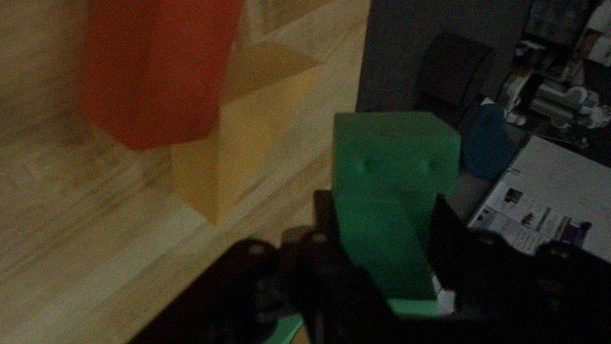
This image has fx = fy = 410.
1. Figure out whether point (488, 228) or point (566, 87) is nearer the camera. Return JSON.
{"answer": "point (488, 228)"}
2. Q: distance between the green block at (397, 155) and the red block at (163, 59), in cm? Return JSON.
{"answer_cm": 8.5}
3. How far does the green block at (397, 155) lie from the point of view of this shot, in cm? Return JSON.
{"answer_cm": 13.7}
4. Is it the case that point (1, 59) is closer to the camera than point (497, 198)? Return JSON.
{"answer": true}
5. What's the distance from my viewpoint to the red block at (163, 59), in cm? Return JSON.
{"answer_cm": 14.0}
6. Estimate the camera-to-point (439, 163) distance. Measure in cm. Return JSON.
{"answer_cm": 13.8}
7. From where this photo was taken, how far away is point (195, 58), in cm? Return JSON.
{"answer_cm": 14.9}
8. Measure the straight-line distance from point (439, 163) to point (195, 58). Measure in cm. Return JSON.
{"answer_cm": 9.3}
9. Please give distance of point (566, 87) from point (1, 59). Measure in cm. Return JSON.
{"answer_cm": 636.2}
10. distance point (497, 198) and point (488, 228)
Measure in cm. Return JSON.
{"answer_cm": 43.6}
